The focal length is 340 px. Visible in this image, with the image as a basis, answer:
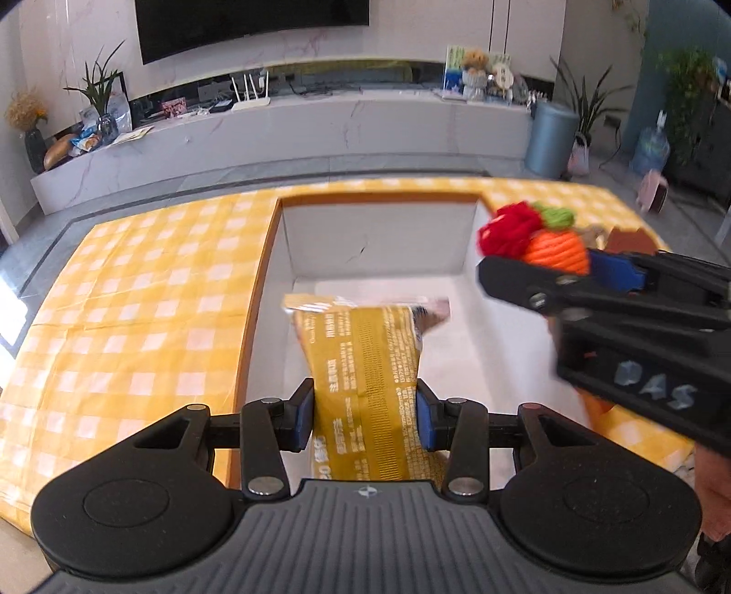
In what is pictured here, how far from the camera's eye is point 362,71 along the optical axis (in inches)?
59.50

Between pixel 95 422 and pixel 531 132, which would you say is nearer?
pixel 95 422

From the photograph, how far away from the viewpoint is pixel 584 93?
1.44 meters

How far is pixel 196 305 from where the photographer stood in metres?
0.37

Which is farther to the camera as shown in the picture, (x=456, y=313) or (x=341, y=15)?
(x=341, y=15)

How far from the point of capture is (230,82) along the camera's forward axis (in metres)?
1.42

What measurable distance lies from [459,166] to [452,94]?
44.2 centimetres

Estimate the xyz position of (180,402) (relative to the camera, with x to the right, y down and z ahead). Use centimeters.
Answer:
(-17.8, 9.1, 28.3)

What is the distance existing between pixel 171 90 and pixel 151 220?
1.56 metres

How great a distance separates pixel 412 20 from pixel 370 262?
5.553 ft

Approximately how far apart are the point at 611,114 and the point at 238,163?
8.088ft

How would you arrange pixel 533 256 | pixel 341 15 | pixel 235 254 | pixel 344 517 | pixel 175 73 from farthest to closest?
pixel 175 73, pixel 341 15, pixel 235 254, pixel 533 256, pixel 344 517

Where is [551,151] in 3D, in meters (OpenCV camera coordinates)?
(0.940, -0.795, 1.423)

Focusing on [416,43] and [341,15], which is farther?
[416,43]

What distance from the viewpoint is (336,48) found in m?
1.38

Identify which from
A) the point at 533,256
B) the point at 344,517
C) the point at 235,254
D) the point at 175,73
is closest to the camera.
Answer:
the point at 344,517

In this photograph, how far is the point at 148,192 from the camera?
1478 mm

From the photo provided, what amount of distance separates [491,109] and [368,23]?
75.7 cm

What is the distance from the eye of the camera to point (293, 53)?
137.4cm

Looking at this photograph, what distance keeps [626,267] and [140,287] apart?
19.79 inches

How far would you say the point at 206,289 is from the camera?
38.7 centimetres

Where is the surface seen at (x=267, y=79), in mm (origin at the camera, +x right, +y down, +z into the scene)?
(-510, -1172, 1424)

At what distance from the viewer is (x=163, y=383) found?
0.970 ft
